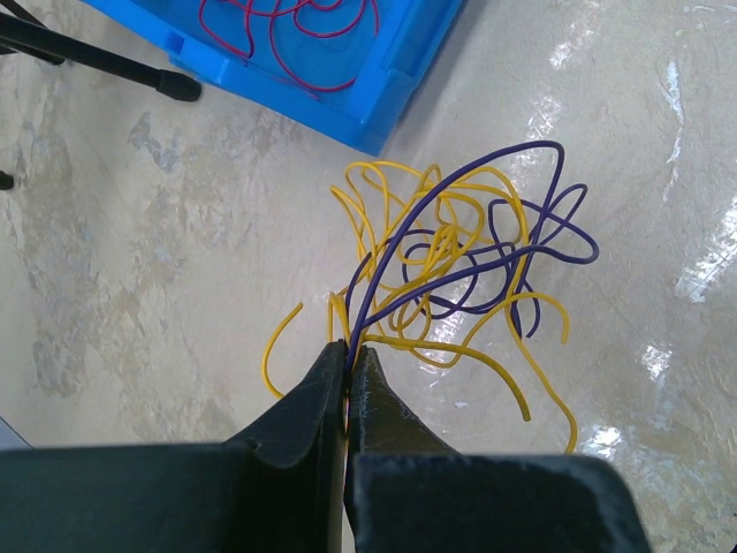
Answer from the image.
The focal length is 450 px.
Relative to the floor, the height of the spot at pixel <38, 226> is 0.0 inches.
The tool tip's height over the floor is 4.9 inches.
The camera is 10.0 inches above the floor.
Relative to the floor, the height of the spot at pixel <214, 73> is 4.3 inches.
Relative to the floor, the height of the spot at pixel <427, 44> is 1.1 inches.
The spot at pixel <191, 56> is 4.4 inches above the floor.
